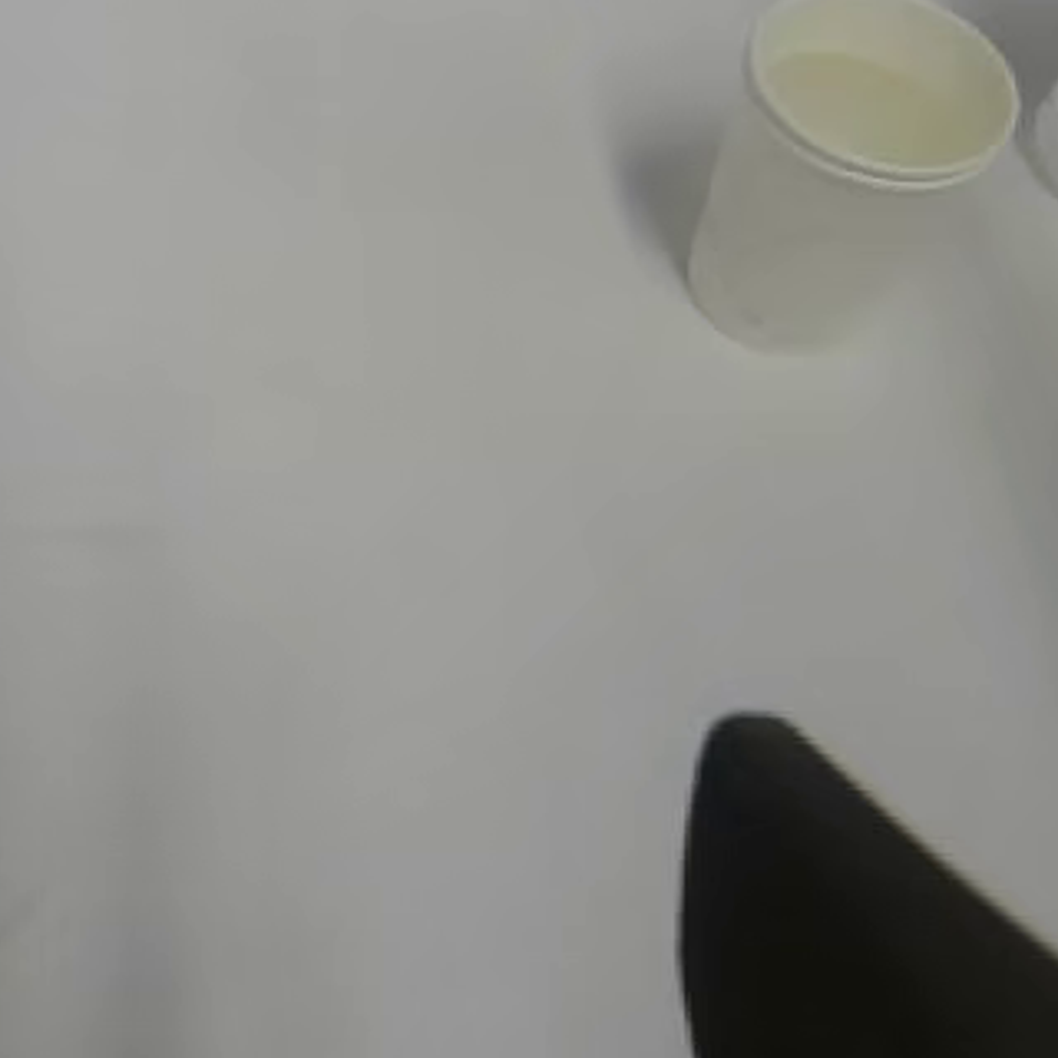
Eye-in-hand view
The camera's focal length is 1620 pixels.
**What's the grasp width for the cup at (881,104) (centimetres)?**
Around 5.8 cm, I'd say.

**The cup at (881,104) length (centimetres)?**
Estimated 10.1 cm.

